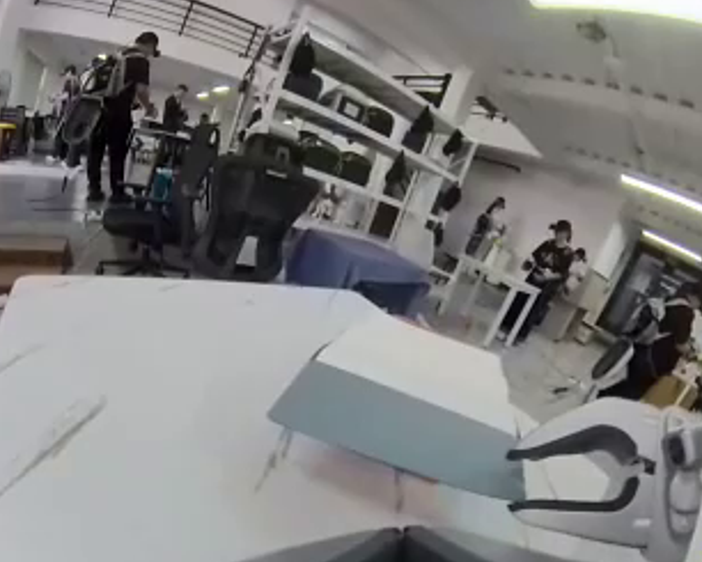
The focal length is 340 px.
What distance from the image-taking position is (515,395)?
96.78 inches

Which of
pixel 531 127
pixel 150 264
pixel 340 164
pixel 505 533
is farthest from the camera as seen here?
pixel 531 127

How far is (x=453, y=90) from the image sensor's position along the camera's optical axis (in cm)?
368.4

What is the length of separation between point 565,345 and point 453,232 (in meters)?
2.649

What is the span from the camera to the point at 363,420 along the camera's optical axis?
269mm

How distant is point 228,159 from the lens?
1532mm

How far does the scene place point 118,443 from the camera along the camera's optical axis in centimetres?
24.4

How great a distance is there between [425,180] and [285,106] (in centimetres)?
186.1

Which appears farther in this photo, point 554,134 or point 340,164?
point 554,134

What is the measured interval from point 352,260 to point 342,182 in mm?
930

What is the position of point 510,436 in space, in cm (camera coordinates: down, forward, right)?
(13.7, 26.8, 14.4)

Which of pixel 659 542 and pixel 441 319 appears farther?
pixel 441 319

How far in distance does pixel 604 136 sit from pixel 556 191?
4.589 feet

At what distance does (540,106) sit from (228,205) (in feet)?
13.515

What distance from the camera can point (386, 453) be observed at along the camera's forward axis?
24.6cm

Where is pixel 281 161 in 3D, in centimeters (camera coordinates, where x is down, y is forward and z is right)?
(-55.3, 161.0, -32.1)

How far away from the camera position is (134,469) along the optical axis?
226mm

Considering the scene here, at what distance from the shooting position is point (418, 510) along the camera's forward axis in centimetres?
26.7

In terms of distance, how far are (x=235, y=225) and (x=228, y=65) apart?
7.364 meters

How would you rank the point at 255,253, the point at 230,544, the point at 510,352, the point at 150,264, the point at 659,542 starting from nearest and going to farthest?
the point at 659,542 → the point at 230,544 → the point at 255,253 → the point at 150,264 → the point at 510,352

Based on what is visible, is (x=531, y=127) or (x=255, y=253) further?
(x=531, y=127)

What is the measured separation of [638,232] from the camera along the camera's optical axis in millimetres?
4864

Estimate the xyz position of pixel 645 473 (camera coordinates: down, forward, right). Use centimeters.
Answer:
(11.4, 15.1, 18.9)
